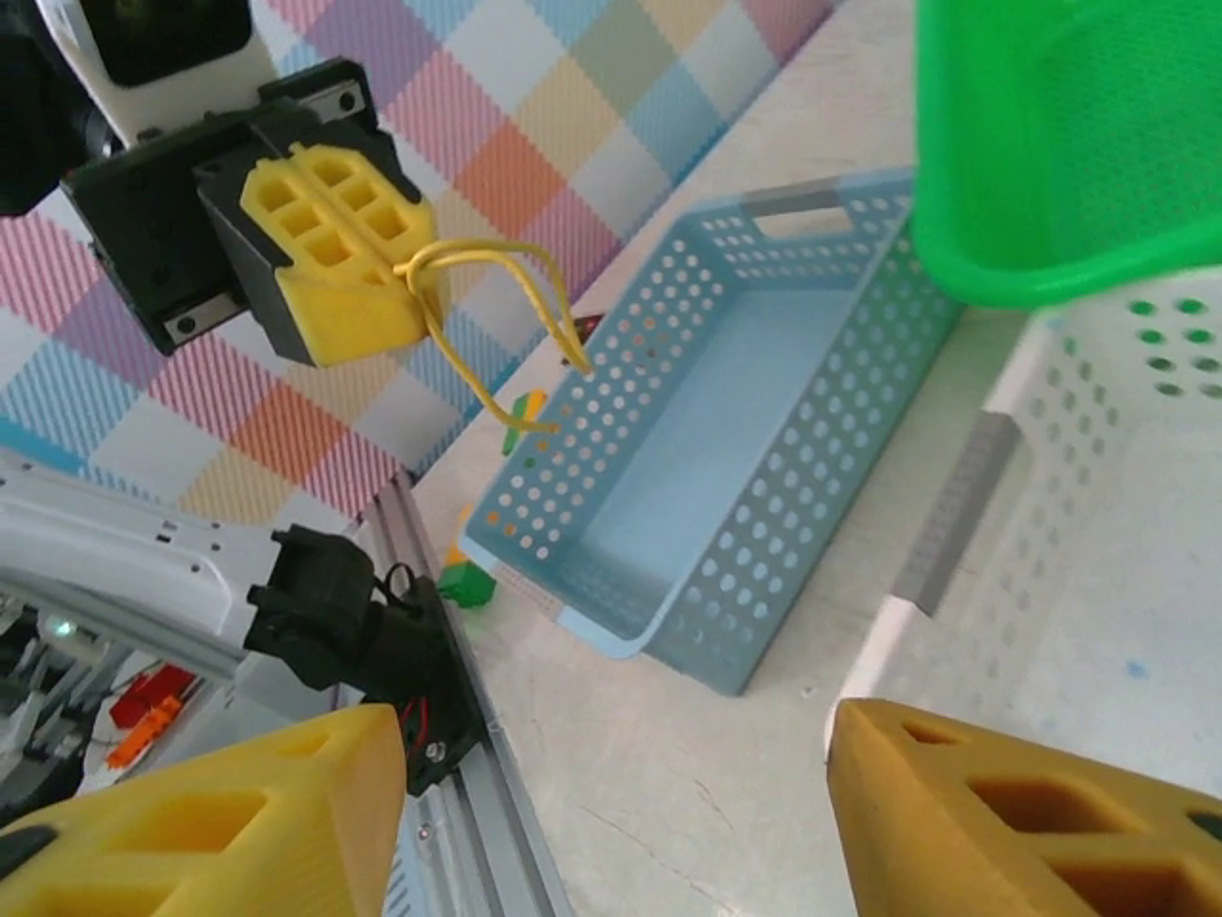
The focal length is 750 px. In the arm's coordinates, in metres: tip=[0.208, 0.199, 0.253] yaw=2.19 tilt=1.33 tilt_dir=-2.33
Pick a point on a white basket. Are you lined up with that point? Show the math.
White basket: at (1051, 616)
Where the gripper would land if lowered vertically: below the image
Offset right in the image ≈ 0.040 m
Offset up in the image ≈ 0.132 m
Image right, in the arm's axes = (cos(yaw), sin(yaw)) = (cos(2.19), sin(2.19)) = (-0.580, 0.814)
Image up, in the arm's axes = (-sin(yaw), cos(yaw)) = (-0.814, -0.580)
Move = offset right × image right + offset up × image up = 0.040 × (-0.580, 0.814) + 0.132 × (-0.814, -0.580) = (-0.131, -0.044) m
New position = tip + move = (0.208, 0.199) + (-0.131, -0.044) = (0.077, 0.155) m
Length of the move = √((-0.131)² + (-0.044)²) = 0.138 m
Lined up (within 0.02 m)? 0.138 ≥ 0.02, so no
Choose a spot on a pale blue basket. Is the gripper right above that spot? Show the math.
Pale blue basket: at (760, 362)
Where the gripper would land if lowered vertically: below the image
Offset right in the image ≈ -0.051 m
Offset up in the image ≈ 0.378 m
Image right, in the arm's axes = (cos(yaw), sin(yaw)) = (cos(2.19), sin(2.19)) = (-0.580, 0.814)
Image up, in the arm's axes = (-sin(yaw), cos(yaw)) = (-0.814, -0.580)
Move = offset right × image right + offset up × image up = -0.051 × (-0.580, 0.814) + 0.378 × (-0.814, -0.580) = (-0.278, -0.261) m
New position = tip + move = (0.208, 0.199) + (-0.278, -0.261) = (-0.070, -0.062) m
Length of the move = √((-0.278)² + (-0.261)²) = 0.381 m
Lined up (within 0.02 m)? 0.381 ≥ 0.02, so no
